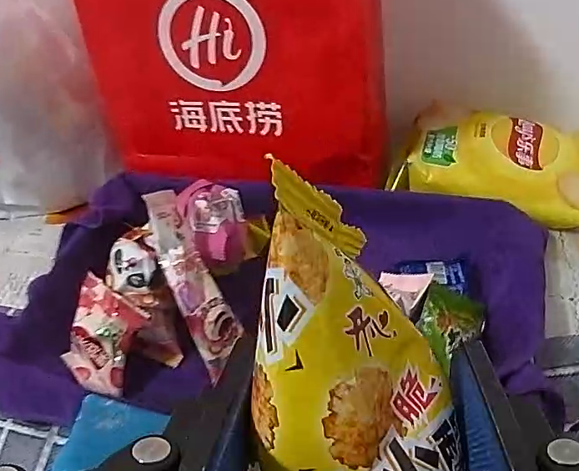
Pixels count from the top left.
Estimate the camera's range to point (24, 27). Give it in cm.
37.9 centimetres
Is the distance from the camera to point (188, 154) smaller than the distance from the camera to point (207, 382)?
no
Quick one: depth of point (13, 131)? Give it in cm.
39.3 centimetres
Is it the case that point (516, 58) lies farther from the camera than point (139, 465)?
yes
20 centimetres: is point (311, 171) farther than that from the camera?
yes
